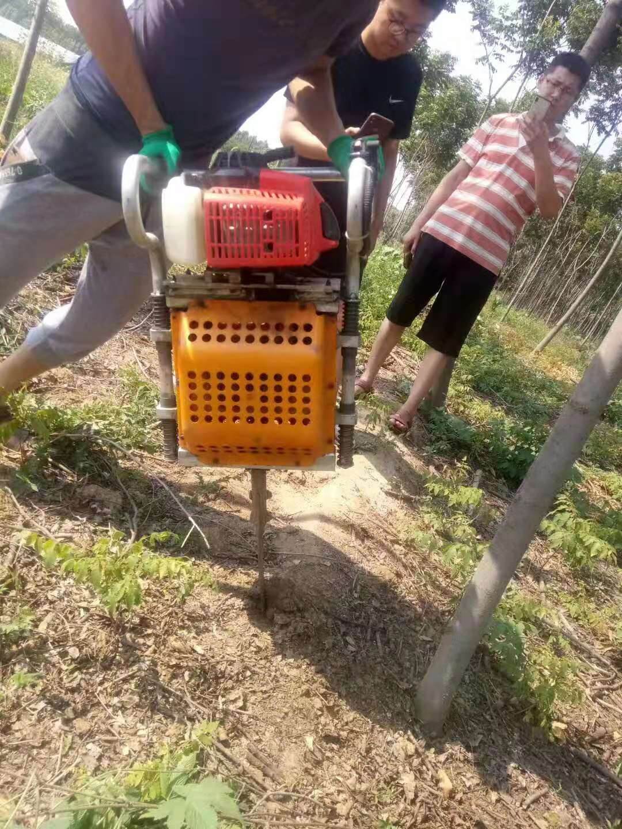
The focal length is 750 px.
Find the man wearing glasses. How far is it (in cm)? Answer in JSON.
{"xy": [480, 224], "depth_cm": 261.8}
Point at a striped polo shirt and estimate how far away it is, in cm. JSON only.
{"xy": [497, 190], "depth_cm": 261.9}
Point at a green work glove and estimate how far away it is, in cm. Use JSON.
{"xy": [345, 152], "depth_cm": 178.5}
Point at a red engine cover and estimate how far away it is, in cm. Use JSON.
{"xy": [265, 223], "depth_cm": 140.6}
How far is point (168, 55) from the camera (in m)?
1.60
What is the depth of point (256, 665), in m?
1.78
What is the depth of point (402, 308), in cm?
278.6
